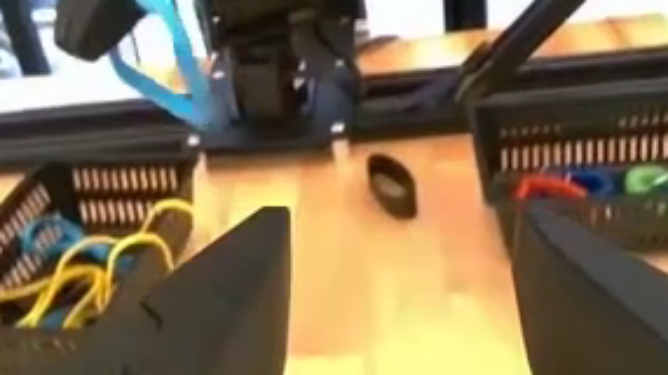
Input: Please report the distance between the lens and the spot at pixel (554,99).
Output: 49.5 centimetres.
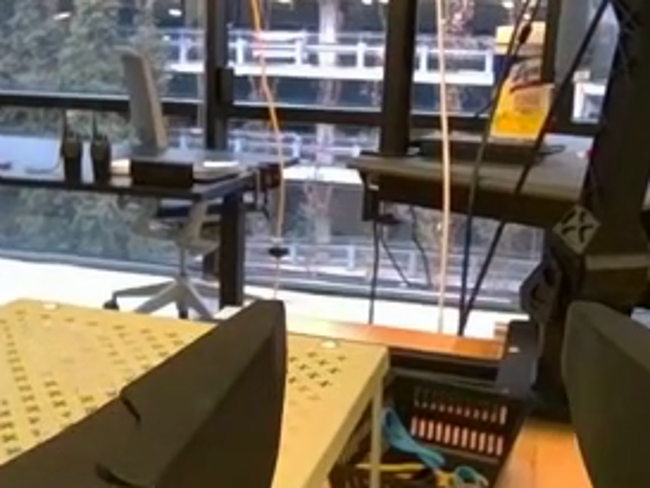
Input: Please report the distance between the lens and the spot at pixel (227,184).
Output: 211.7 centimetres.
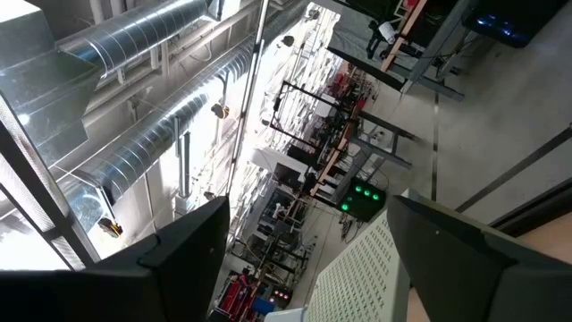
Input: Please report the distance between the lens and the spot at pixel (20,109).
Output: 163.7 centimetres.
